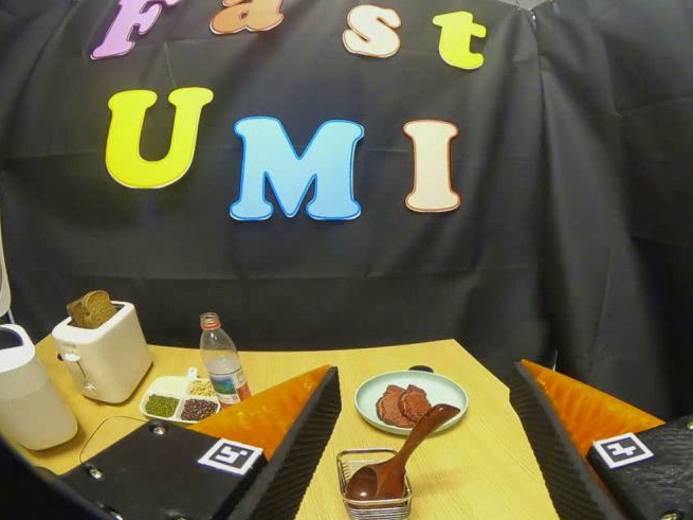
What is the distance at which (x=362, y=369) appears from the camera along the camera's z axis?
0.70 meters

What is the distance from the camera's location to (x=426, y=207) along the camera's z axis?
88.5 centimetres

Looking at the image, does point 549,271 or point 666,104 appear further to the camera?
point 549,271

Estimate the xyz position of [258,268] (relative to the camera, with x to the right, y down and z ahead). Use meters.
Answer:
(-0.229, 0.028, 0.863)

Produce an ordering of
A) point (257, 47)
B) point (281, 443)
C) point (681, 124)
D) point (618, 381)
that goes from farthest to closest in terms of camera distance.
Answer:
point (257, 47) → point (618, 381) → point (681, 124) → point (281, 443)

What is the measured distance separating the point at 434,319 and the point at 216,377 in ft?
2.13

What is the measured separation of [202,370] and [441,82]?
105.9 centimetres

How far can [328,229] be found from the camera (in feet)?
2.86

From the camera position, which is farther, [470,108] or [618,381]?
[470,108]

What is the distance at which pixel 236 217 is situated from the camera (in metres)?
0.84

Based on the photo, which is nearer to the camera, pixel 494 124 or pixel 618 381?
pixel 618 381

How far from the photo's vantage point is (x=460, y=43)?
2.690ft

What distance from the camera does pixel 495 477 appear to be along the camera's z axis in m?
0.34

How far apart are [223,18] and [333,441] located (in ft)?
3.93

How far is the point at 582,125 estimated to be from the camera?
0.71 m

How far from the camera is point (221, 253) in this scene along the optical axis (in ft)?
2.78

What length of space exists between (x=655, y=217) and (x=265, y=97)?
3.446ft

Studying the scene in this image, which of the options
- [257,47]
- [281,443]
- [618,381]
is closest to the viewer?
[281,443]

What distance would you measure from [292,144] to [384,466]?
0.80m

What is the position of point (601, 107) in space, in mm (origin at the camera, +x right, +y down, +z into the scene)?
(682, -471, 645)

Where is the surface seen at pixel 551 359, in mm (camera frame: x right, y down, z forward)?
(574, 351, 822)

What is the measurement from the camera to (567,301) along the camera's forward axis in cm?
73.7

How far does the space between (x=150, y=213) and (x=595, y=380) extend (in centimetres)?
128.2
